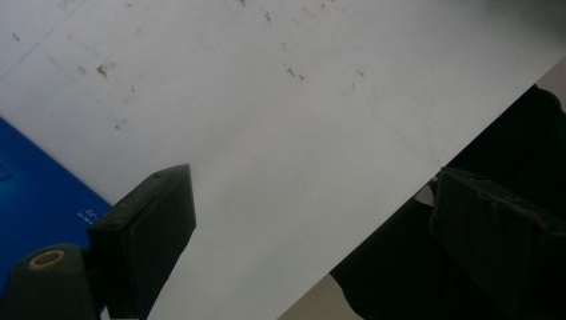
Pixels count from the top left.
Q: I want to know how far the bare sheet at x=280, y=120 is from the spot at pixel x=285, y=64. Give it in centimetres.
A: 4.5 cm
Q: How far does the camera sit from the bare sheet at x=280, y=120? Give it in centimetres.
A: 24.3 cm
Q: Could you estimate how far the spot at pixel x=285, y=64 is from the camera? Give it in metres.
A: 0.236 m
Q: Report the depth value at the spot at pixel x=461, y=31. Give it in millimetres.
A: 253 mm
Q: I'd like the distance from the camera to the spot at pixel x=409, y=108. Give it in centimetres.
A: 25.9 cm
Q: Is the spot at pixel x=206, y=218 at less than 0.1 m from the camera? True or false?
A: False
